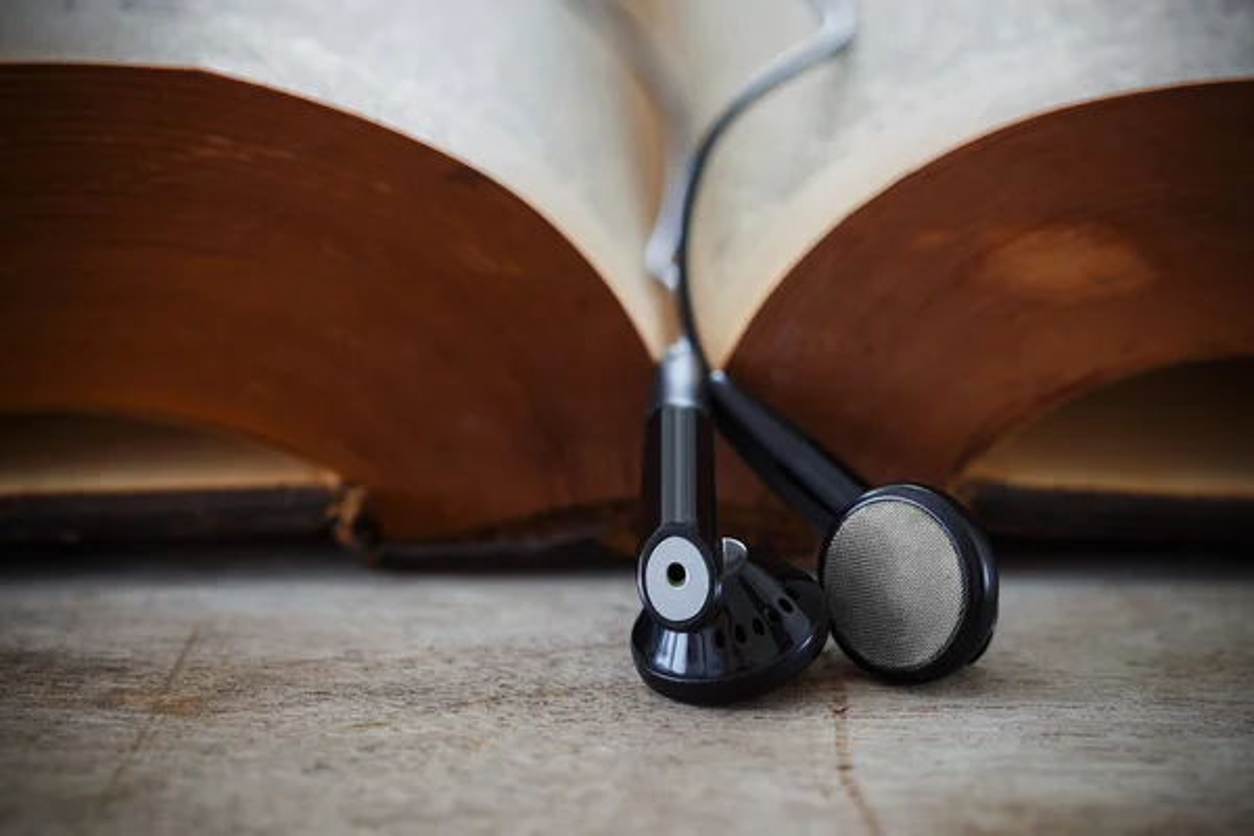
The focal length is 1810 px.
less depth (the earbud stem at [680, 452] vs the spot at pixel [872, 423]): the earbud stem at [680, 452]
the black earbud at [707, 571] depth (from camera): 13.8 centimeters
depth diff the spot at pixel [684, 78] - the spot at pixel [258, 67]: 3.6 centimeters
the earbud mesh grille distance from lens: 14.5 centimeters
